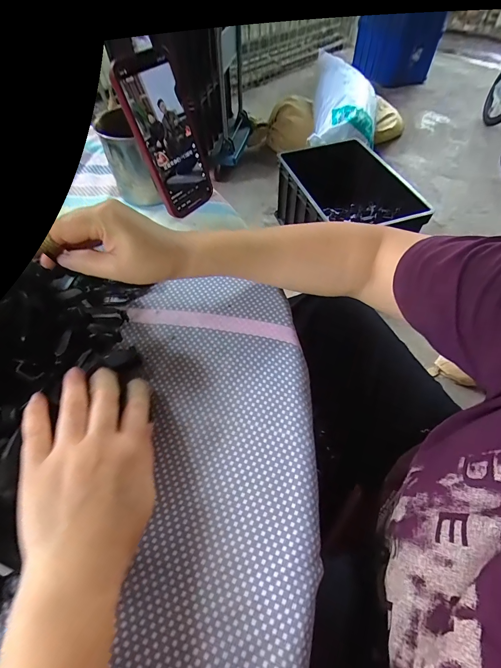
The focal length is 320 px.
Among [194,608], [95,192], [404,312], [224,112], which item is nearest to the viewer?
[194,608]

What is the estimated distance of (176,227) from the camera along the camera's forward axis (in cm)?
41.9

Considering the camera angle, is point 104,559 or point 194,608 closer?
point 104,559

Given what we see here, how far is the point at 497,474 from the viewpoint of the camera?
19.7cm

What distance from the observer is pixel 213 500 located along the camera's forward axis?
235 millimetres

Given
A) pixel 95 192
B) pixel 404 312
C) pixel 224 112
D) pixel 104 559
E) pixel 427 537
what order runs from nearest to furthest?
pixel 104 559, pixel 427 537, pixel 404 312, pixel 95 192, pixel 224 112

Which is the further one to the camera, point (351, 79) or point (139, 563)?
point (351, 79)

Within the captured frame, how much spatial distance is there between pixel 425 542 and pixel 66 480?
0.25 m

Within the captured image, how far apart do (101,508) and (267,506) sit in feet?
0.37

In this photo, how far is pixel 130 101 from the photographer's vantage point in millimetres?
331

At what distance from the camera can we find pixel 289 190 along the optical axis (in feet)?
4.79

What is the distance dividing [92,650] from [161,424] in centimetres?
13.6

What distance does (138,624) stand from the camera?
0.647 feet

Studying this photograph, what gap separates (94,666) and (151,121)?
1.473ft

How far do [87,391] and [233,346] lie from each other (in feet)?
0.43

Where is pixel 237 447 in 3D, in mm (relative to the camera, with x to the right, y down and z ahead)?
(-11, 92, 256)

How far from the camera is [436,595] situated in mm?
203

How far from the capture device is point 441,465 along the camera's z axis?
0.24 metres

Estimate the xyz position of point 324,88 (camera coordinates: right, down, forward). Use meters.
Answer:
(0.460, -1.523, 1.965)

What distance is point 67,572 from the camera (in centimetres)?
16.4

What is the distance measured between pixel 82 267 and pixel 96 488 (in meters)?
0.17

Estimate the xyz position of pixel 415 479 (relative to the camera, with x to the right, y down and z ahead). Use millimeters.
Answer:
(135, 119, 258)

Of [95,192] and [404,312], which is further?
[95,192]
